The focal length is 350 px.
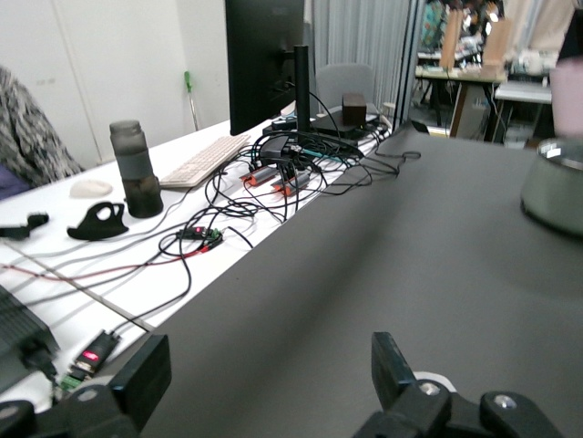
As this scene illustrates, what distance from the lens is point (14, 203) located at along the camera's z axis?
34.95 inches

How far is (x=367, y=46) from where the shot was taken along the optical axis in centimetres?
230.4

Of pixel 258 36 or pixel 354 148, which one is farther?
pixel 354 148

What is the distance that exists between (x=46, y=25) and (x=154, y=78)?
65.2 cm

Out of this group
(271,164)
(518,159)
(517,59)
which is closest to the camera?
(271,164)

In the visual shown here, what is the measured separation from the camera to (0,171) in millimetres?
1216

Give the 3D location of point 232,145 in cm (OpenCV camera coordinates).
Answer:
(-20.7, -25.9, 118.6)

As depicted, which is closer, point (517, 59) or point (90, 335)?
point (90, 335)

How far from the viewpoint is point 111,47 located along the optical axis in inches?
80.51

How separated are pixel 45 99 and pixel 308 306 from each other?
197.8cm

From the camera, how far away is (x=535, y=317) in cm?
53.2

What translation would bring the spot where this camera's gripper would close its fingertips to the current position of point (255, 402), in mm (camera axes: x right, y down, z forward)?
(-37, 155, 260)

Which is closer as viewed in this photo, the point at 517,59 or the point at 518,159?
the point at 518,159

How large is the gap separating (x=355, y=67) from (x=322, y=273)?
1956 millimetres

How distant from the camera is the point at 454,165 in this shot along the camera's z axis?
1.048 meters

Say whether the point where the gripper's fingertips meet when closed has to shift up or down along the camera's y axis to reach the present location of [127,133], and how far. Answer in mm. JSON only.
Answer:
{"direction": "up", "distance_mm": 250}

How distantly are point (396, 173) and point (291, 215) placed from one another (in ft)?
1.207

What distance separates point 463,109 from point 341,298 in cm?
271.3

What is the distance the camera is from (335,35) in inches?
93.12

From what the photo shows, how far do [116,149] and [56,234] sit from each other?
229 millimetres

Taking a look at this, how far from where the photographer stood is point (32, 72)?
1746 mm

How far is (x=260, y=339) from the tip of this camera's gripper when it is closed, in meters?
0.359

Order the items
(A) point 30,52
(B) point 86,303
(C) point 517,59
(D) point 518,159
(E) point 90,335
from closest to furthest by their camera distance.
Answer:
(E) point 90,335 → (B) point 86,303 → (D) point 518,159 → (A) point 30,52 → (C) point 517,59

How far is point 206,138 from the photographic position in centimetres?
135.1

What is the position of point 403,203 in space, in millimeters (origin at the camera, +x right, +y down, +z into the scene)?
(259, -45, 843)

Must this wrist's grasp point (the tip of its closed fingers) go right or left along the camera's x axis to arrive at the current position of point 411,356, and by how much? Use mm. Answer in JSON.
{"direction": "right", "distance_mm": 169}

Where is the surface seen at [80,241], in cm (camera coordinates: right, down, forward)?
(-45.1, 3.9, 73.9)
